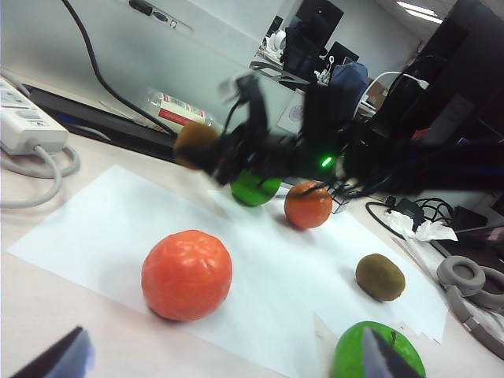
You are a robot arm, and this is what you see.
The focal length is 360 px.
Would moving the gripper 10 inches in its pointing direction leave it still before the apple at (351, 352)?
No.
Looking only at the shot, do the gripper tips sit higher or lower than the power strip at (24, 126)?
Lower.
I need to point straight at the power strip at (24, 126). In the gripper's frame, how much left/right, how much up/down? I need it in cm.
Left by 23.1 centimetres and down by 4.1 centimetres.
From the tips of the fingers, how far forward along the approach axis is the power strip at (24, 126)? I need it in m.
Around 0.283 metres.
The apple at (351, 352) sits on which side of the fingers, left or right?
Right.
